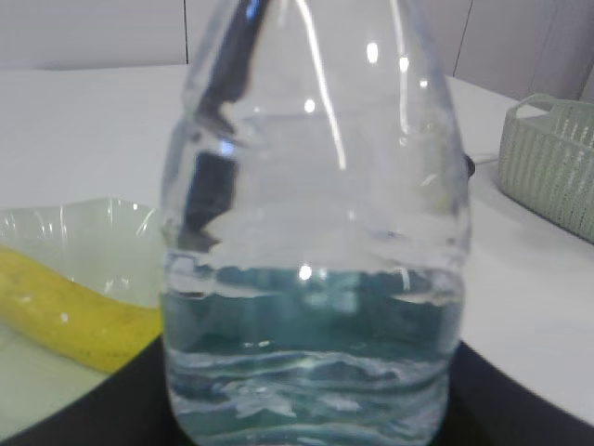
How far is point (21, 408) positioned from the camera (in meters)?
0.254

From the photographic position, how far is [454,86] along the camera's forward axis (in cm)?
93.3

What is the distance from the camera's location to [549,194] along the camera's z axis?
47.1cm

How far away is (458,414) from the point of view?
75mm

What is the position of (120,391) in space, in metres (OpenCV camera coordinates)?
(-0.029, 0.030, 0.076)

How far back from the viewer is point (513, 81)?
1516mm

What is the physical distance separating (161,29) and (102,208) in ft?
2.072

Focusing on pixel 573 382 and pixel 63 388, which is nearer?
pixel 63 388

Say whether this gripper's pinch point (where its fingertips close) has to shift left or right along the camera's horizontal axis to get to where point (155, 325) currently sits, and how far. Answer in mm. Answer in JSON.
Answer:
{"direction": "left", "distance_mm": 83}

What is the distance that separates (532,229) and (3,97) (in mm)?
728

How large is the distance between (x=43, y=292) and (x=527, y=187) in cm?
46.2

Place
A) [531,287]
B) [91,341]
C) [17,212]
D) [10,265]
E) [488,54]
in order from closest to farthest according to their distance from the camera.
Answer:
1. [91,341]
2. [10,265]
3. [17,212]
4. [531,287]
5. [488,54]

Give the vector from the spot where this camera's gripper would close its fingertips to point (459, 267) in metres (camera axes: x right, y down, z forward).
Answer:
(0.139, 0.020, 0.278)

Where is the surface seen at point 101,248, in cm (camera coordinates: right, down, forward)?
(-14.6, 3.0, 34.2)

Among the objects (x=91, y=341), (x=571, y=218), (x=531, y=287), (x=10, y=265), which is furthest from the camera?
(x=571, y=218)

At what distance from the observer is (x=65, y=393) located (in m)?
0.264

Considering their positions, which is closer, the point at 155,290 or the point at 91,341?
the point at 91,341

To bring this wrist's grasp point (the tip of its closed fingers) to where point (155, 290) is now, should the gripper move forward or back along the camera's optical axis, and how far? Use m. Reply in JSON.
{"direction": "forward", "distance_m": 0.211}

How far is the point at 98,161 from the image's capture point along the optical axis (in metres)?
0.523

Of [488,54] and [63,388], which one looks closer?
[63,388]

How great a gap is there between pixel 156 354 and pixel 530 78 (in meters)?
1.737

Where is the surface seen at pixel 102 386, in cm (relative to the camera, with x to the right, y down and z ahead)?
(-3.3, 3.0, 7.8)

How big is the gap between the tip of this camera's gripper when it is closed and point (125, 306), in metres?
0.199

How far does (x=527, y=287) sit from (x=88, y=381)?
33.6 centimetres

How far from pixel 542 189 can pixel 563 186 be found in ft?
0.082

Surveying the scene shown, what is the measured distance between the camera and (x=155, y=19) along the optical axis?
0.855 metres

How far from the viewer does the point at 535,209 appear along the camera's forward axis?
494 mm
